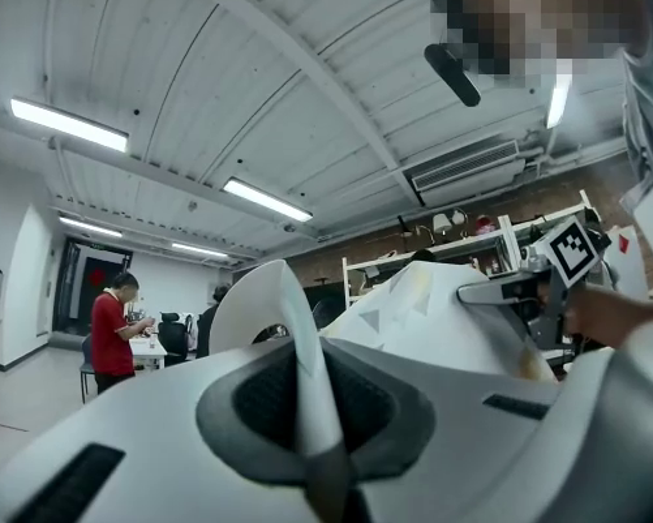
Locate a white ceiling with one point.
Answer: [213, 67]
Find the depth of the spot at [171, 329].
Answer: Estimated at 7.6 feet.
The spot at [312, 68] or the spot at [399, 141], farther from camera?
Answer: I'd go with the spot at [399, 141].
